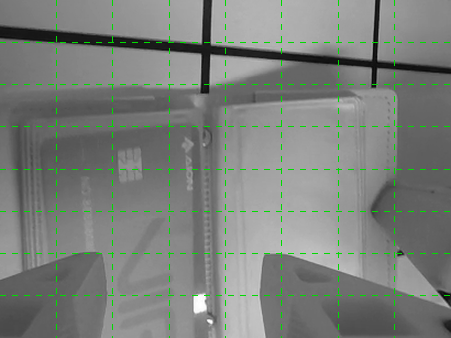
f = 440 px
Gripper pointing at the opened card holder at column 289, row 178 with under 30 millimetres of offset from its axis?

No

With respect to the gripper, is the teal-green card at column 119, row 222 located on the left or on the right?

left

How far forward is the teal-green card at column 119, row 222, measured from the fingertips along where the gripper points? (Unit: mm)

44

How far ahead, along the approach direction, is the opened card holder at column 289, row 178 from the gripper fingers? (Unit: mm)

70

